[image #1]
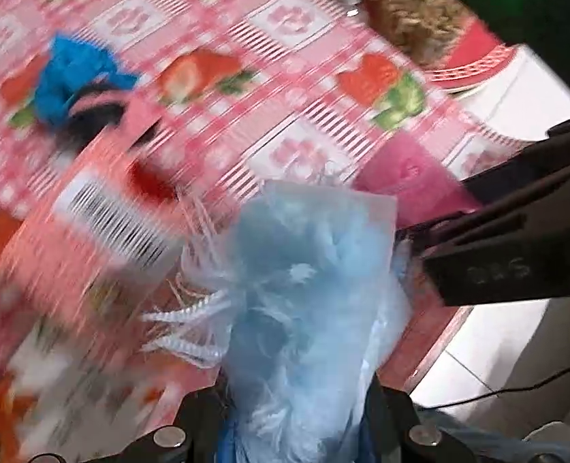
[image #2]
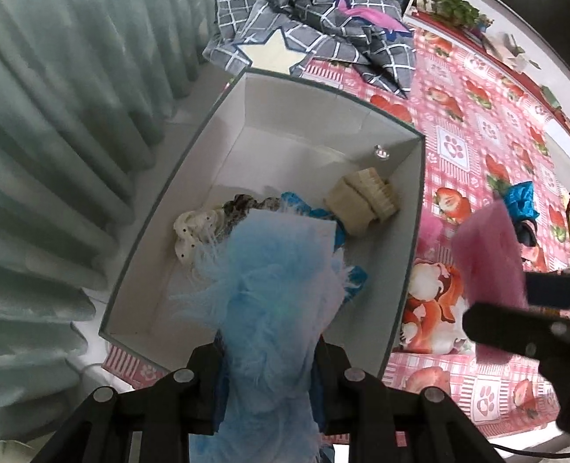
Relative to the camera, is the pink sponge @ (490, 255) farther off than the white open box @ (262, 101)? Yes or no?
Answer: No
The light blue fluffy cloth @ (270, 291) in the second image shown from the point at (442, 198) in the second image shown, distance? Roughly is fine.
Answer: Approximately 35 cm
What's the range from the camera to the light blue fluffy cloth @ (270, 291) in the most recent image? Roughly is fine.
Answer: Approximately 9 cm
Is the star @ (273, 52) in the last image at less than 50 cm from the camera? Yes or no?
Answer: Yes
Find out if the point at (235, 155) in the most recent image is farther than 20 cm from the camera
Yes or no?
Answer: Yes
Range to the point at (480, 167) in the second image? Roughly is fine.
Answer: Approximately 38 cm
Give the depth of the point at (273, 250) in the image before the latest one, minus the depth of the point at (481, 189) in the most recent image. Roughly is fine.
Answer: -27 cm
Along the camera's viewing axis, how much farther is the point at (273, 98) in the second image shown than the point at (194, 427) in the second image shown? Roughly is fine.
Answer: Approximately 22 cm
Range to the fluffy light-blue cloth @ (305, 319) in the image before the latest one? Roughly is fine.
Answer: Approximately 9 cm
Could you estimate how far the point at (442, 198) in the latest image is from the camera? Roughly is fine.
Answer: Approximately 34 cm
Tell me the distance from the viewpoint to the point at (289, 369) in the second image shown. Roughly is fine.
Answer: Approximately 8 cm
